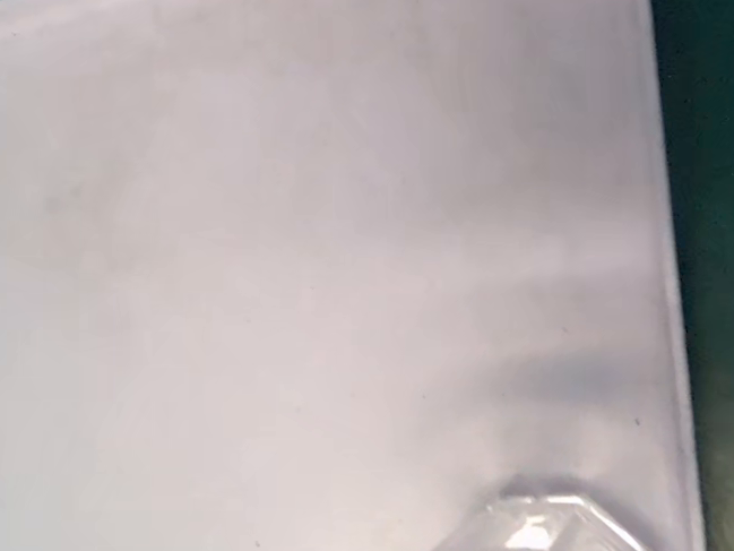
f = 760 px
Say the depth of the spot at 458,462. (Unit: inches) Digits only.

9.1

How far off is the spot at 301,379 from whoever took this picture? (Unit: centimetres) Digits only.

25.5

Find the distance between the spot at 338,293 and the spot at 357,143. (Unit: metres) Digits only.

0.045

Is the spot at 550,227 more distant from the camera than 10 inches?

no

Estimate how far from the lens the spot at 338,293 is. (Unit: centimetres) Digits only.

24.7

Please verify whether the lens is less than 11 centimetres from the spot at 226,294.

no

